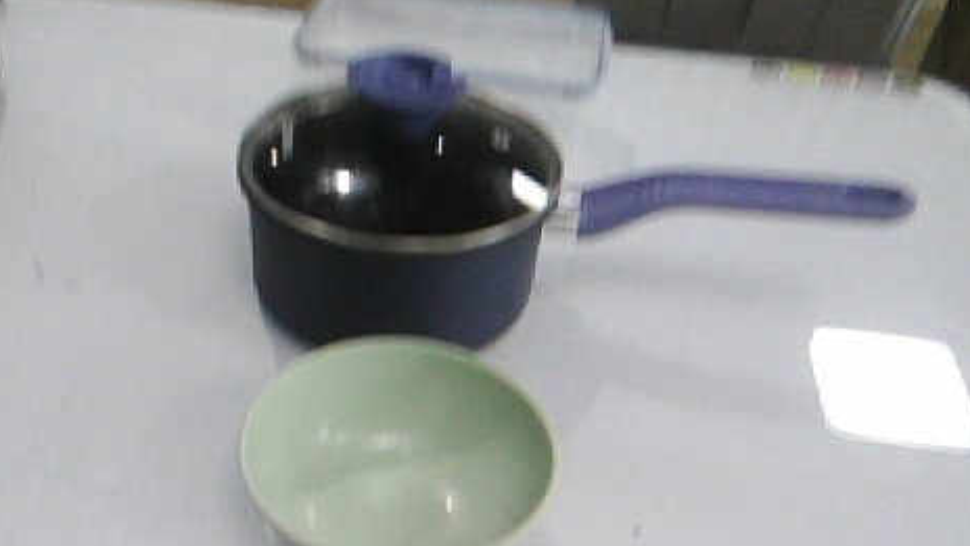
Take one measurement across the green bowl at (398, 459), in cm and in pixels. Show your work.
Physical size ≈ 13.3 cm
Edge pixels: (241, 456), (552, 456)
Size in pixels = 552 - 241 = 311 px
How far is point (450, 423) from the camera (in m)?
0.491
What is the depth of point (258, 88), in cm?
77.0
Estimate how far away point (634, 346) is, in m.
0.579
